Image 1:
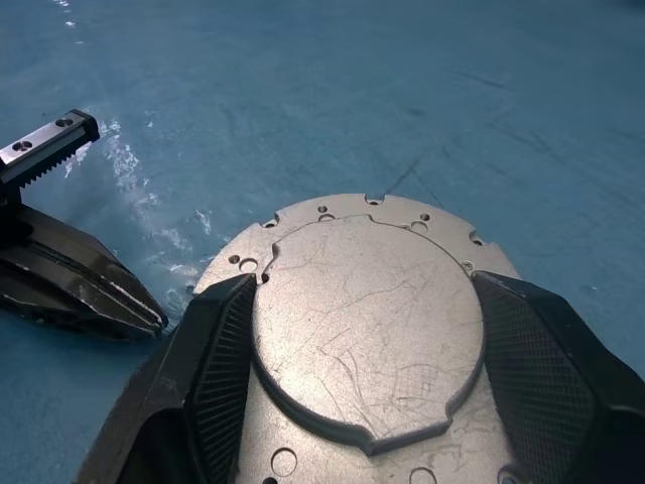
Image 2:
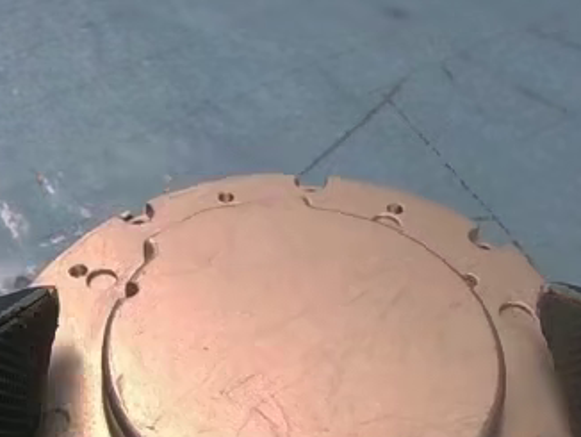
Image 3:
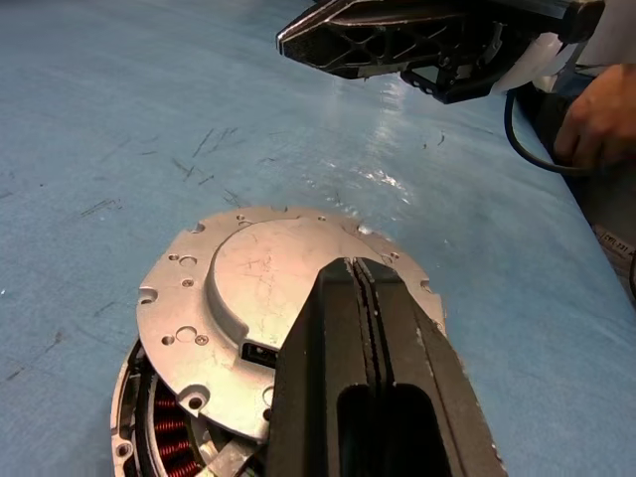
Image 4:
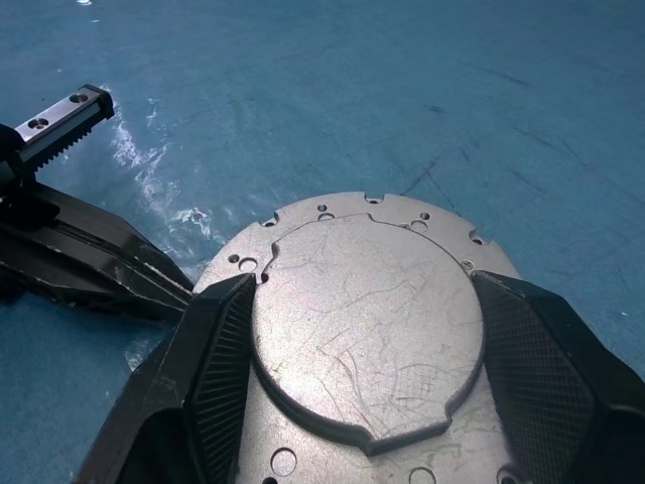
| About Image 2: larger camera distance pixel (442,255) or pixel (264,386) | pixel (442,255) |
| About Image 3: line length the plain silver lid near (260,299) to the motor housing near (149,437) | 0.041 m |
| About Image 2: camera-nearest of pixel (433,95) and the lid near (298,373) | the lid near (298,373) |
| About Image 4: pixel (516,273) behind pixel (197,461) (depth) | 0.043 m |
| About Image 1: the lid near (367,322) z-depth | 0.096 m |
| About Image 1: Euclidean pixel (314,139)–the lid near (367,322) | 0.152 m |
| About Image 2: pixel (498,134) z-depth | 0.217 m |
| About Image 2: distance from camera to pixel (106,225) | 0.119 m |
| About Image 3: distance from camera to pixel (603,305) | 0.211 m |
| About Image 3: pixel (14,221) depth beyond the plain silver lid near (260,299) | 0.069 m |
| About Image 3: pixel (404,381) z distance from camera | 0.060 m |
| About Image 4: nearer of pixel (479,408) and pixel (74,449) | pixel (479,408) |
